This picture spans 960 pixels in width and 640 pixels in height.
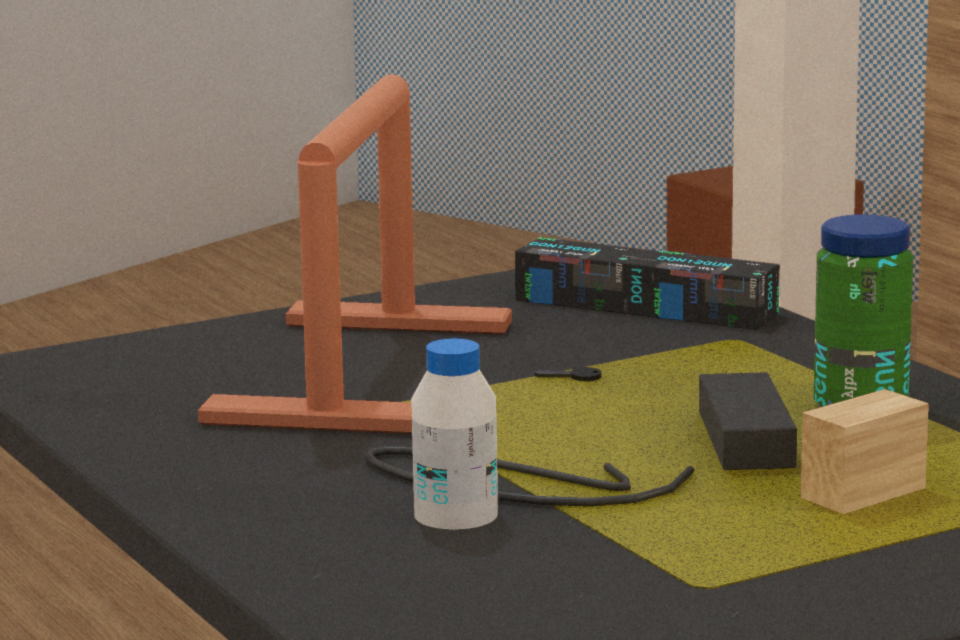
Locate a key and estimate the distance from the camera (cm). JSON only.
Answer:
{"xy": [573, 374], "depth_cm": 170.4}

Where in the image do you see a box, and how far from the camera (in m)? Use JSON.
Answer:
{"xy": [648, 283], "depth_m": 1.840}

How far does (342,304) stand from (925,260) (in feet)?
1.948

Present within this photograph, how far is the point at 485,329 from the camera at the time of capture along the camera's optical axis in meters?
1.807

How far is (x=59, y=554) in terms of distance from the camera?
12.799ft

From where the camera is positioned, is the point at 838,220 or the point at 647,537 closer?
the point at 647,537

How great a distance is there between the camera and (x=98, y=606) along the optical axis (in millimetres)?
3702

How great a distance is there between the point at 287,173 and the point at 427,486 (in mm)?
4455

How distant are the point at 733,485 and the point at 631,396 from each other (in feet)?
0.585

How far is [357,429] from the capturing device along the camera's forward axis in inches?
63.24

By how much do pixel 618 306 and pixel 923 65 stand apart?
3.296 metres

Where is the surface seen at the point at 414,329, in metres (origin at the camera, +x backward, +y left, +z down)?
(-1.817, 0.047, 0.007)

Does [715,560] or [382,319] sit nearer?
[715,560]

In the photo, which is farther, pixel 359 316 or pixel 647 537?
pixel 359 316

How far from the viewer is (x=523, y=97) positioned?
5679 millimetres

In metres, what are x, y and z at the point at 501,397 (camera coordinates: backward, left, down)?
(-1.670, -0.014, 0.051)

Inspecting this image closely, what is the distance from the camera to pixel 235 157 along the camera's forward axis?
571.4 cm

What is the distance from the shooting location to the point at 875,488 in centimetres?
146.8

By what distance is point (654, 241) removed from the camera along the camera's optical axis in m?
5.541
